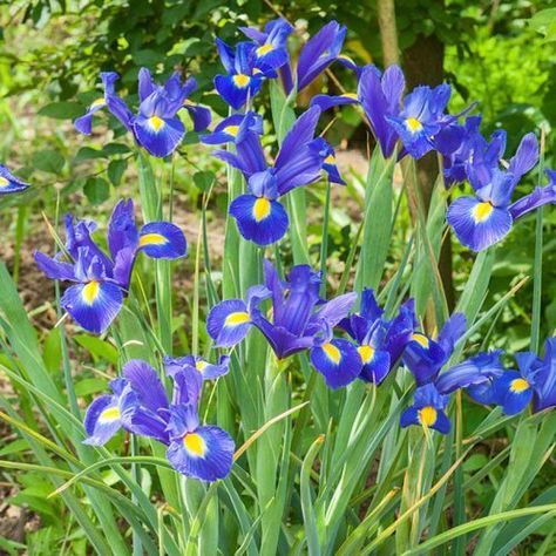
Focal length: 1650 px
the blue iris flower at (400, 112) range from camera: 103.1 cm
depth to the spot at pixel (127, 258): 95.6 cm
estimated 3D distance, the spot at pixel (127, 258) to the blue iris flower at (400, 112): 20.3 cm
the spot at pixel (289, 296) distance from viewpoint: 94.1 cm
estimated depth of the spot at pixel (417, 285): 107.3 cm
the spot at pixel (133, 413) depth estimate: 89.8 cm
